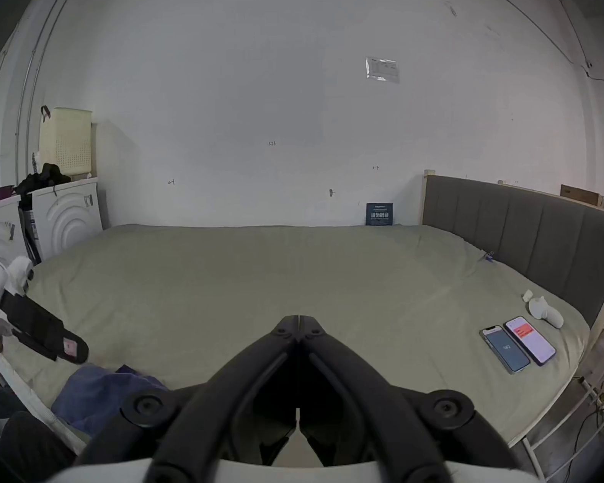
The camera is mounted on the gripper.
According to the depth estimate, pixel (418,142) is 1.15 m from the camera.
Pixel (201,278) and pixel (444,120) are 1.63 m apart.
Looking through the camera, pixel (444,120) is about 1.10 m away.
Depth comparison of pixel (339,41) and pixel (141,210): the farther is pixel (141,210).
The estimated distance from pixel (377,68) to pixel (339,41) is 0.29 m.
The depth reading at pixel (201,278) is 0.62 m.
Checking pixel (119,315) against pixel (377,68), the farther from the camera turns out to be pixel (377,68).
